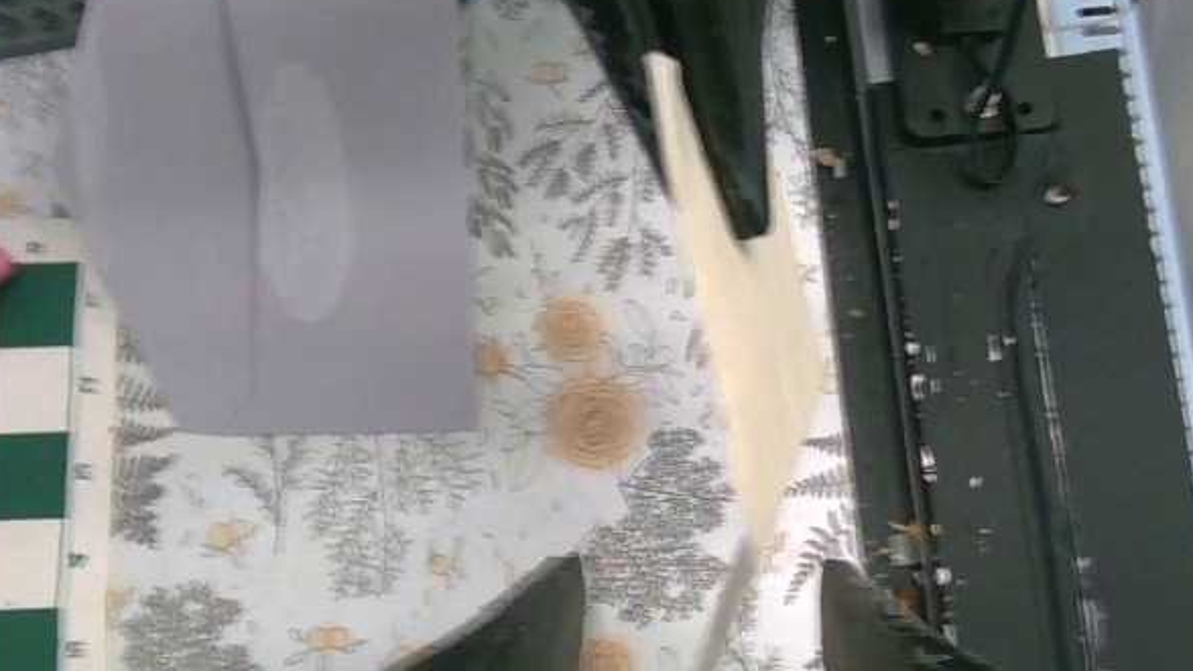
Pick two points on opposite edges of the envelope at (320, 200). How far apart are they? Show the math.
Real size ≈ 16.3 cm
Edge pixels: (68, 204), (466, 199)
Apparent size = √((466 − 68)² + (204 − 199)²) = 398 px
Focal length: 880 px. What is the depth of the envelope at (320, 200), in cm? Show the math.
Distance = focal length × real size / apparent size = 880 × 16.3 / 398 = 36.0 cm
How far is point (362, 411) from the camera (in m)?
0.372
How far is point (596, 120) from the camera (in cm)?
39.2
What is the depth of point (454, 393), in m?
0.375
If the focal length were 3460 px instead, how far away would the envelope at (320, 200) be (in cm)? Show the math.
Distance = focal length × real size / apparent size = 3460 × 16.3 / 398 = 141.7 cm
